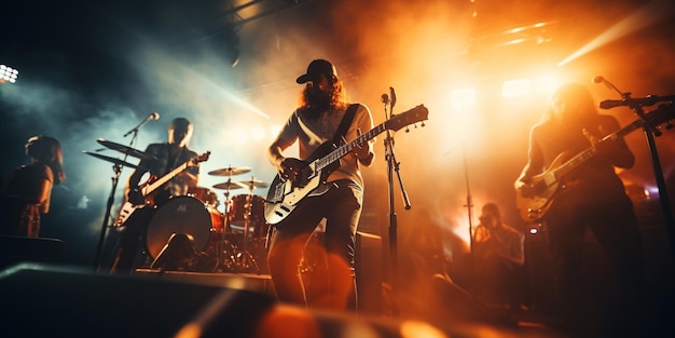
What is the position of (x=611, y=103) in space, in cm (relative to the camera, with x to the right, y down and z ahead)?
(257, -62, 288)

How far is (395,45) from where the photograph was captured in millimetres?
7473

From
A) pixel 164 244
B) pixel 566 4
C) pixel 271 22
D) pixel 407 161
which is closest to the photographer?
pixel 164 244

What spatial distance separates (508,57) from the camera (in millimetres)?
7445

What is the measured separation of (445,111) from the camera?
29.0 feet

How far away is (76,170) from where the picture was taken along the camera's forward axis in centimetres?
862

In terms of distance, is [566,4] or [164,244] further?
[566,4]

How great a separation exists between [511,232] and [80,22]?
1087 centimetres

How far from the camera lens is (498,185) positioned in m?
8.79

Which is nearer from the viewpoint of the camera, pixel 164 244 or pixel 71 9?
pixel 164 244

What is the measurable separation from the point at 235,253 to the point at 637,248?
221 inches

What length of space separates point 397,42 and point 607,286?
6.15 m

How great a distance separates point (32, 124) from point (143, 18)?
3871mm

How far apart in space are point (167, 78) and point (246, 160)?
3.35 metres

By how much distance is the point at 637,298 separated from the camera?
2734 mm

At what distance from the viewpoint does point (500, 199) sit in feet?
28.5

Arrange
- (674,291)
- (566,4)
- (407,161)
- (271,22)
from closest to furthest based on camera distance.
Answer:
(674,291), (566,4), (271,22), (407,161)

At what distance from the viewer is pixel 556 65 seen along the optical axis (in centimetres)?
766

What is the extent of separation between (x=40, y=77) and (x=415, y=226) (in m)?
9.94

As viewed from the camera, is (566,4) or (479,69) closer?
(566,4)

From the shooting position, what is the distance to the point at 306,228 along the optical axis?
2.41 metres

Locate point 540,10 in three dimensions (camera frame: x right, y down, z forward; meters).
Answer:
(4.07, -3.17, 6.15)

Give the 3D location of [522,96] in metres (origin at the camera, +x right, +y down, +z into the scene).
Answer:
(5.02, -1.96, 8.33)
